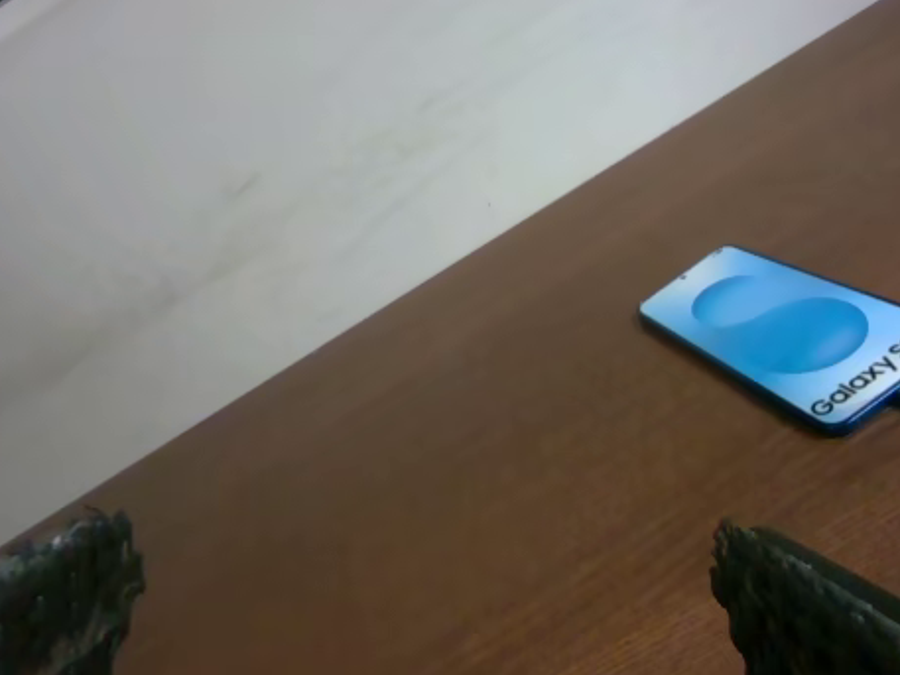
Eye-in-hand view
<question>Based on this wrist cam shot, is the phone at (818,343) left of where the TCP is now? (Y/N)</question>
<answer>N.</answer>
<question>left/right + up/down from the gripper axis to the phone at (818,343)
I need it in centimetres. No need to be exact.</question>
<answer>Right 18 cm / down 7 cm.</answer>
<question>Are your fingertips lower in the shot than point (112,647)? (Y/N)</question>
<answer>N.</answer>
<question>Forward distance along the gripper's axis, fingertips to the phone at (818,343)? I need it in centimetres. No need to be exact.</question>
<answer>Approx. 20 cm.</answer>
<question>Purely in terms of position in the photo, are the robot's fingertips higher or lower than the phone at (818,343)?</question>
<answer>Lower.</answer>
